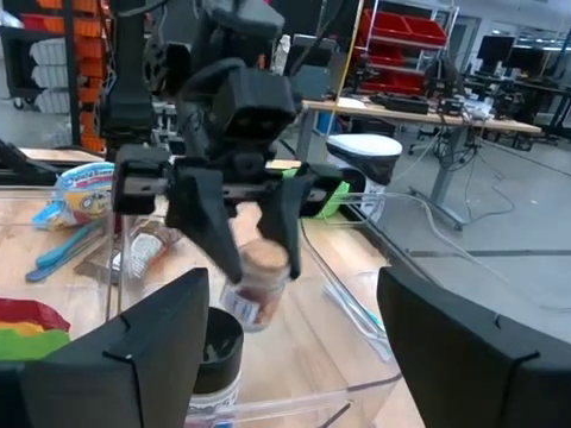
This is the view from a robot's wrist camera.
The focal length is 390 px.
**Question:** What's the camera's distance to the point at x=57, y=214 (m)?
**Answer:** 0.47 m

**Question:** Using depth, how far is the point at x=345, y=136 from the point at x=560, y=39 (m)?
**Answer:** 4.58 m

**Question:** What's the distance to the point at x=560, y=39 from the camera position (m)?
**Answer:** 5.17 m

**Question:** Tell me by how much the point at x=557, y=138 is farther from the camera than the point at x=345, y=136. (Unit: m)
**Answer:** 3.32 m

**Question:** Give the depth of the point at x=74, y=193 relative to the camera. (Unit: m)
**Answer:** 0.44 m

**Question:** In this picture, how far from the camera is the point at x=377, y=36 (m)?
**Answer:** 4.31 m

